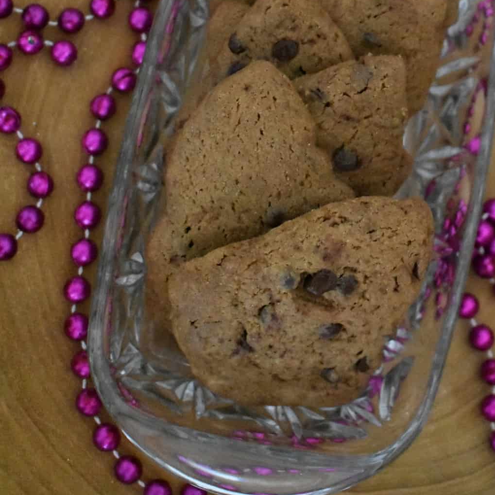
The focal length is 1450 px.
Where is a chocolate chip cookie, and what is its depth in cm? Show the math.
Pixel: (303, 301)
Endpoints: (190, 362), (431, 233)
Size in pixels = sqrt((431 - 190)^2 + (362 - 233)^2) = 273 px
Physical size ≈ 7.8 cm
Distance from the camera = focal length * physical size / size in pixels = 1450 * 7.8 / 273 = 41.4 cm
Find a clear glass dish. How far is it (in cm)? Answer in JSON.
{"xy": [409, 354], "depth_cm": 47.5}
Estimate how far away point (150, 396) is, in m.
0.458
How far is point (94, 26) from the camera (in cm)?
50.0
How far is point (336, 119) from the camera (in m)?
0.422
